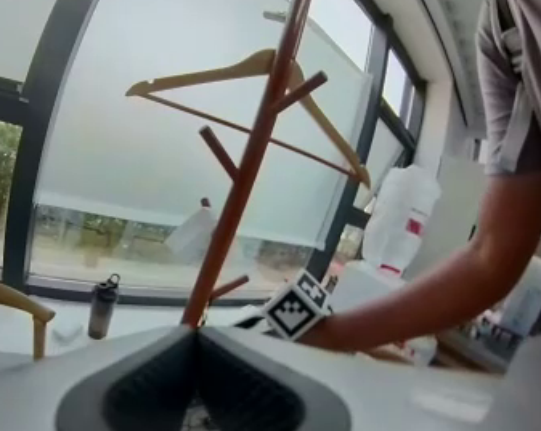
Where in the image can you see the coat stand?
[248,167]

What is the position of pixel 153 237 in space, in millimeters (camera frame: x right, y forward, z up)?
(-496, 953, -103)

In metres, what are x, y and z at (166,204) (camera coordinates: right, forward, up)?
(-0.419, 0.919, 0.045)

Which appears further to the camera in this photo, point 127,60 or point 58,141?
point 127,60

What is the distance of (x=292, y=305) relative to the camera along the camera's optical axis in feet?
1.10

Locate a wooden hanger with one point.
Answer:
(246, 69)

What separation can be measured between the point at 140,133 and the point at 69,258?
58.4 centimetres

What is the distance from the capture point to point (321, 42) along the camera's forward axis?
4.096 ft

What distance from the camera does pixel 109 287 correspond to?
61.8cm

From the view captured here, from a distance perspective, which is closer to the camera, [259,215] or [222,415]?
[222,415]

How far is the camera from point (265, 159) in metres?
1.20

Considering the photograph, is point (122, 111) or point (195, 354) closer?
point (195, 354)

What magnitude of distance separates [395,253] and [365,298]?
0.24 m

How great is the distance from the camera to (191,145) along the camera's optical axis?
3.015 ft

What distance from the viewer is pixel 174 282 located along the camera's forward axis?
3.594ft

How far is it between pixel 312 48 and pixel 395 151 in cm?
132.5

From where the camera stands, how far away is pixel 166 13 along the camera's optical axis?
0.69 metres

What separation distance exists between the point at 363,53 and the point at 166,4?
144.4cm

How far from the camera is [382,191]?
120.3 cm
